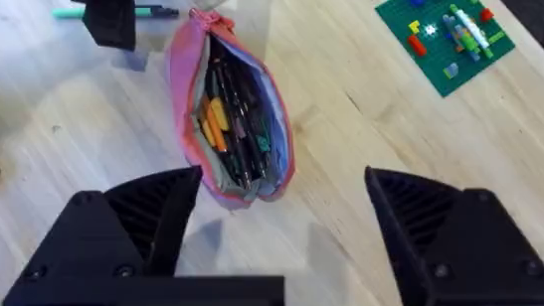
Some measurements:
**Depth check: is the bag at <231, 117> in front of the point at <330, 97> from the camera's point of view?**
yes

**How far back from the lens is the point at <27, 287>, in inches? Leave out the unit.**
4.0

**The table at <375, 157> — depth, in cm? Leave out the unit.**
46.0

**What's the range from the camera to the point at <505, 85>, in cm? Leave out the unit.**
51.7

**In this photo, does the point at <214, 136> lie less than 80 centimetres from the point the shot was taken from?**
yes

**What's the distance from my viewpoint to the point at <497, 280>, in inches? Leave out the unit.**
4.1

